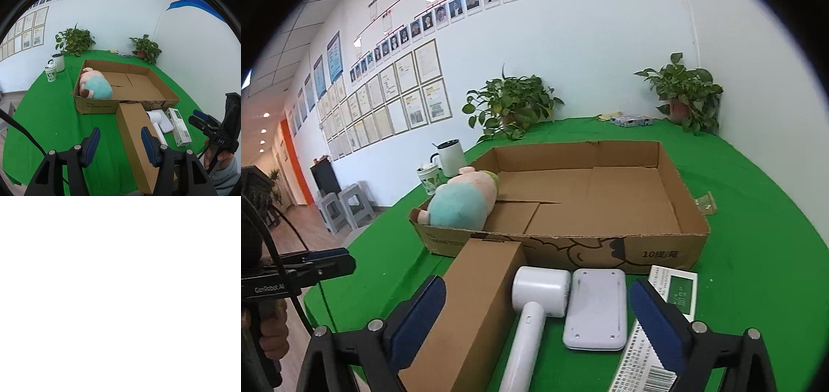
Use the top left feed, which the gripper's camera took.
Input: So which is further, the surface at (143, 62) or the surface at (180, 49)?
Output: the surface at (143, 62)
Input: Need depth of the surface at (125, 138) from the camera.
Output: 9.2 inches
Input: Give me the range from the camera to the surface at (134, 152).
Output: 7.4 inches
Input: The surface at (124, 160) — depth?
Output: 8.4 inches
Input: Tell me how far into the scene the surface at (59, 39) sits, measured from the camera.
Output: 29.9 inches
Input: Tell me if the surface at (88, 112) is nearer to the camera than 20 inches. (Y/N)
Output: Y
